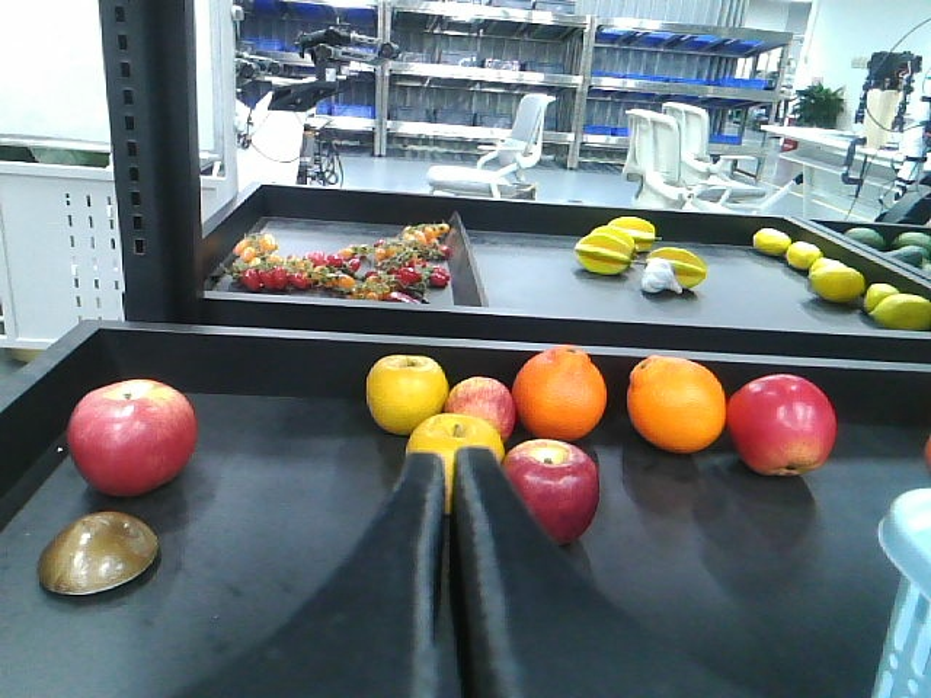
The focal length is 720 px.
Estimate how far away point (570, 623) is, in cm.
7.1
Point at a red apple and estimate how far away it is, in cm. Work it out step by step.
Position in the image: (550, 489)
Edge pixels: (531, 440), (588, 526)
Span in the image = √((588 − 531)² + (526 − 440)²) = 103 px
Real span ≈ 7.8 cm
Depth = focal length × real span / span in the image = 720 × 7.8 / 103 = 54.5 cm
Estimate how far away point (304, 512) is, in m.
0.582
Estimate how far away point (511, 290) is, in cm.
119.3
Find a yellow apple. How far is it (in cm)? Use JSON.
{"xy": [454, 434], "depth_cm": 59.5}
